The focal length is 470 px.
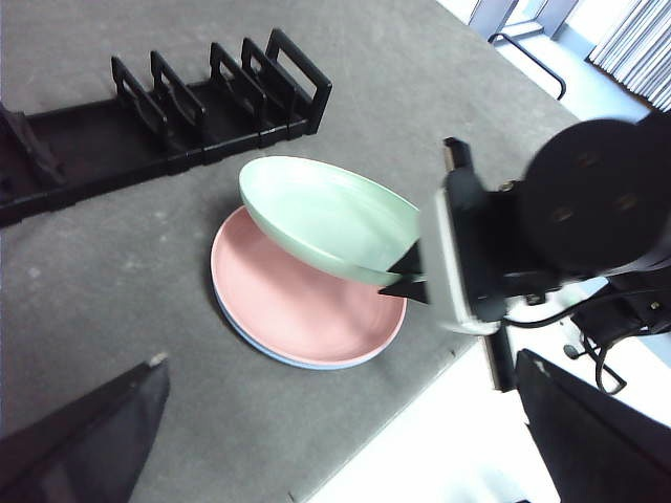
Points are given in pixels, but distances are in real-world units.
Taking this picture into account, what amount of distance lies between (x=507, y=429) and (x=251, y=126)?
453mm

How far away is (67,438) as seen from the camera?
3.32 inches

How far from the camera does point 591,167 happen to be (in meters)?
0.204

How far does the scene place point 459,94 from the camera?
32.78 inches

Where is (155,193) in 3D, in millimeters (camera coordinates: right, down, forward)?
(-198, -62, 504)

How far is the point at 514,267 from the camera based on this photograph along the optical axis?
0.841 ft

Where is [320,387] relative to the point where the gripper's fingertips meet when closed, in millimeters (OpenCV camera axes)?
(-22, 94, 312)

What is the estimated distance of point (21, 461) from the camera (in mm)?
76

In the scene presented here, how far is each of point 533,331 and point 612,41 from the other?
3.395 m

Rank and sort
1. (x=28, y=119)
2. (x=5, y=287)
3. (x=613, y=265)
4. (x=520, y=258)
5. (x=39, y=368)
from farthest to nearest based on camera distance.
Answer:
(x=28, y=119)
(x=5, y=287)
(x=39, y=368)
(x=520, y=258)
(x=613, y=265)

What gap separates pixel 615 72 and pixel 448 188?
12.058 ft

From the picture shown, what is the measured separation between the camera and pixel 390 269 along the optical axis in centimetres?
35.7

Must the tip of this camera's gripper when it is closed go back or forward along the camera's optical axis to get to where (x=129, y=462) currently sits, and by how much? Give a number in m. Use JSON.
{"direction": "back", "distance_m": 0.019}

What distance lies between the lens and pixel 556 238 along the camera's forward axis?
0.217m

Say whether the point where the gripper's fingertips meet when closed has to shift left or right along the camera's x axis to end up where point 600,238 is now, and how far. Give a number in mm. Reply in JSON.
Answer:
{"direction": "right", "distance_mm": 108}

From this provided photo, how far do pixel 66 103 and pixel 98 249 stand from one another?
0.682 ft

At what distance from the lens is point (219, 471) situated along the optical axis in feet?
1.211

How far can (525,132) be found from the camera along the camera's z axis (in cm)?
82.8

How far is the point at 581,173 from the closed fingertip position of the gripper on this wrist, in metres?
0.146

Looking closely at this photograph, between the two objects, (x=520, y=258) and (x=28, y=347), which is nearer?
(x=520, y=258)

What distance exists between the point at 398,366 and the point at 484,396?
3.86 inches

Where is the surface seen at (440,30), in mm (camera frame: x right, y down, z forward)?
(195, -443, 958)

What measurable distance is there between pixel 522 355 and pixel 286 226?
319 millimetres

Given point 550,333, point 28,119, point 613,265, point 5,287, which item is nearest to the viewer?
point 613,265

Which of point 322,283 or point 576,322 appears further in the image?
point 576,322

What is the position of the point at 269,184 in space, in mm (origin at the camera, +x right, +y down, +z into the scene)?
(-69, -63, 446)

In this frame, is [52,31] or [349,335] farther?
[52,31]
